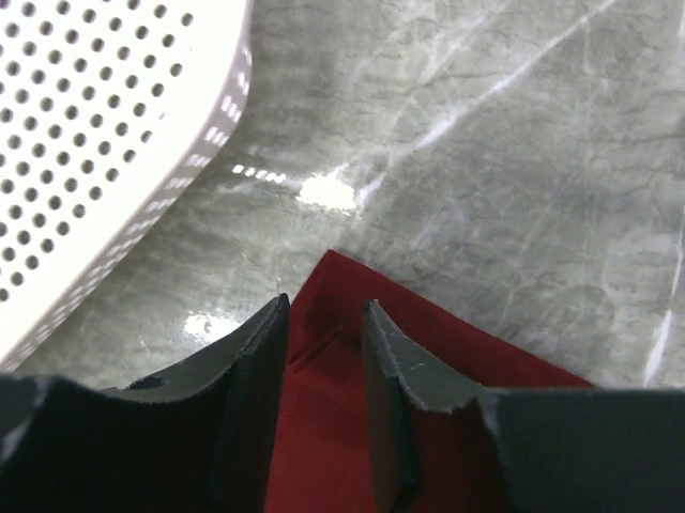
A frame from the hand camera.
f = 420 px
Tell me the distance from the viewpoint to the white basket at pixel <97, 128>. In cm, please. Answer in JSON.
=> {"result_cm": 18.5}
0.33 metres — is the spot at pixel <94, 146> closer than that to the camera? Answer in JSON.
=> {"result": true}
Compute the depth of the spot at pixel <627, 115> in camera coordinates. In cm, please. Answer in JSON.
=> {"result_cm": 16.9}
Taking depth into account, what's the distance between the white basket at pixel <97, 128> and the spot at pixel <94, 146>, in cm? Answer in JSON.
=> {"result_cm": 0.8}
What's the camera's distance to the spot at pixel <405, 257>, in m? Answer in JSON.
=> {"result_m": 0.185}
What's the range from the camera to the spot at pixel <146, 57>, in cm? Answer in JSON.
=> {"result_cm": 18.0}
